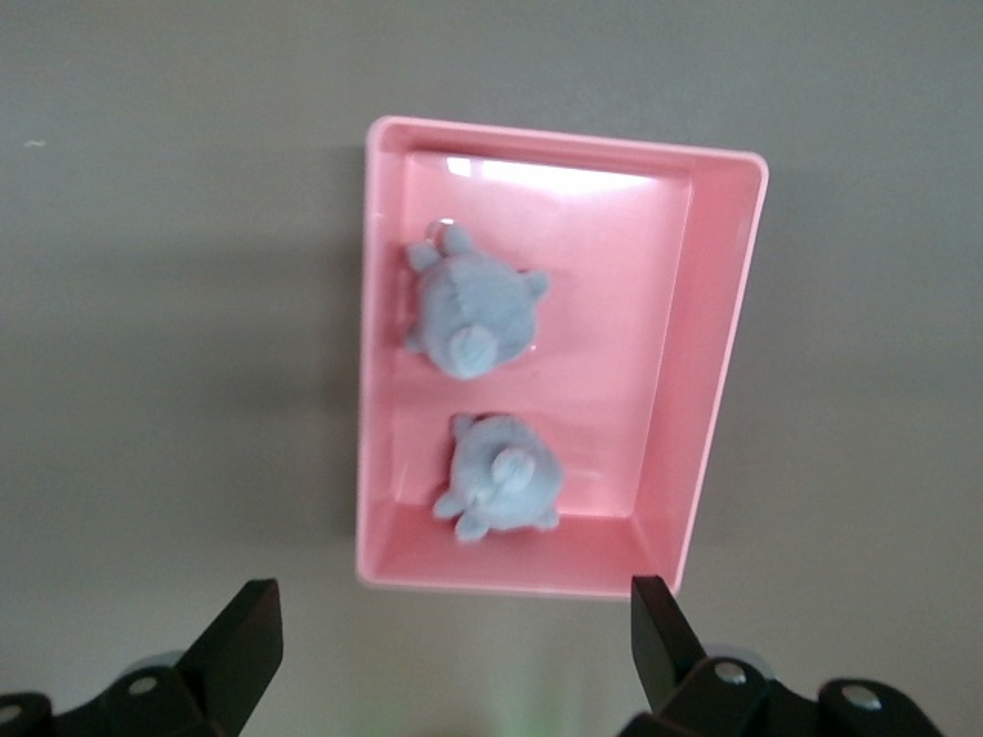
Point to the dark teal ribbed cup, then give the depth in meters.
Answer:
No dark teal ribbed cup in this image.
